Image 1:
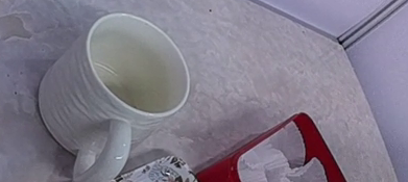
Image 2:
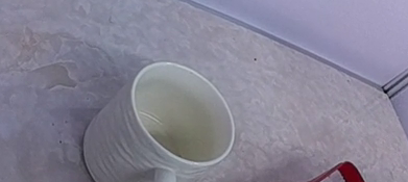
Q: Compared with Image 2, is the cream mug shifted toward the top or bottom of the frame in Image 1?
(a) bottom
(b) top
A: b
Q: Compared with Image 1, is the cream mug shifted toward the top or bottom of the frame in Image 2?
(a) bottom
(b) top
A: a
